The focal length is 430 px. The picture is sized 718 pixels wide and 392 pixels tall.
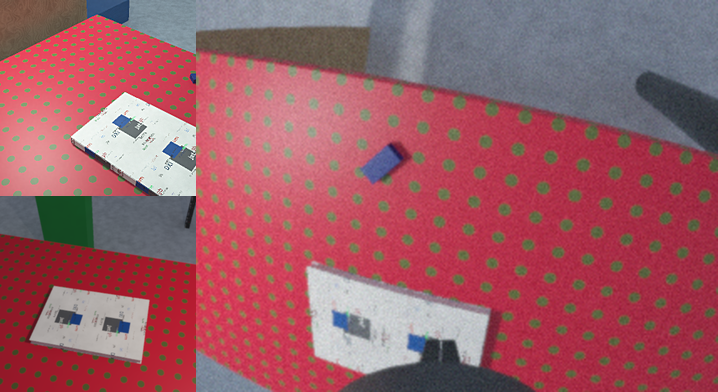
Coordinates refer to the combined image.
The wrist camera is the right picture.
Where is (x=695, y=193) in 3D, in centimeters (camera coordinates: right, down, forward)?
(24.6, 0.0, 39.6)

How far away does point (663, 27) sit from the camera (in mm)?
1120

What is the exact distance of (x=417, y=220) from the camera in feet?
1.59

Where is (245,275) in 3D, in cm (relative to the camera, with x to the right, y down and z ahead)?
(-32.6, 12.6, 60.0)

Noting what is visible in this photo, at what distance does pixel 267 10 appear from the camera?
55.62 inches

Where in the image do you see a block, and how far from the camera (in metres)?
(382, 163), 0.458 metres

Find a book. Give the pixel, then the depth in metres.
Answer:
[386,322], 0.535 metres

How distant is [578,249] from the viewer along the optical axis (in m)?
0.45

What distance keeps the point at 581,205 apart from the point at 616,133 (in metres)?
0.08

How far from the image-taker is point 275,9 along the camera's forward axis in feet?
4.60

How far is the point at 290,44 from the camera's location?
94.9cm

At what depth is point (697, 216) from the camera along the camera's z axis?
40.3 cm

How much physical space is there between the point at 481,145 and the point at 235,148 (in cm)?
33.4

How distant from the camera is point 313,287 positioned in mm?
547

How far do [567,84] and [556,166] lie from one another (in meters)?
0.93
